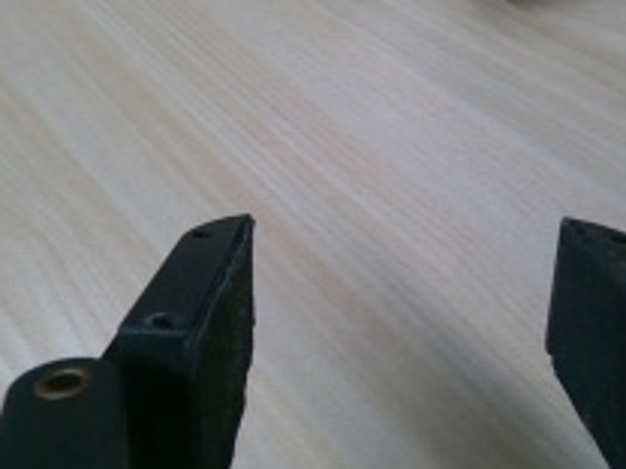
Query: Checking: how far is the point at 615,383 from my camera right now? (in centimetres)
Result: 8.0
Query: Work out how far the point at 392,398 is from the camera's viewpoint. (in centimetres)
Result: 14.3
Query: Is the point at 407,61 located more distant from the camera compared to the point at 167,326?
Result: yes
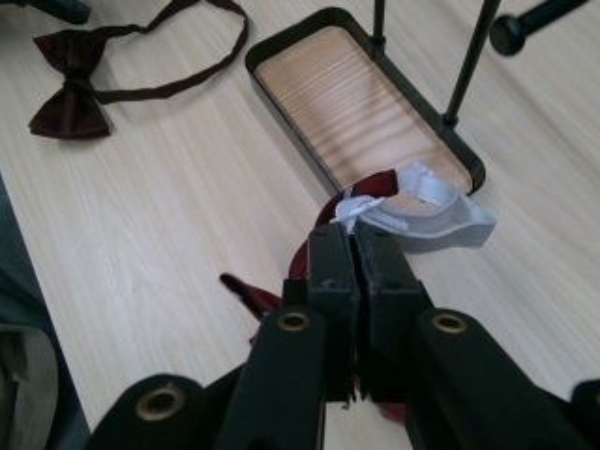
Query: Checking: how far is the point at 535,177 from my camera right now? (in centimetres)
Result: 31.0
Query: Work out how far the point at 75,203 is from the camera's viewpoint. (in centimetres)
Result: 33.5
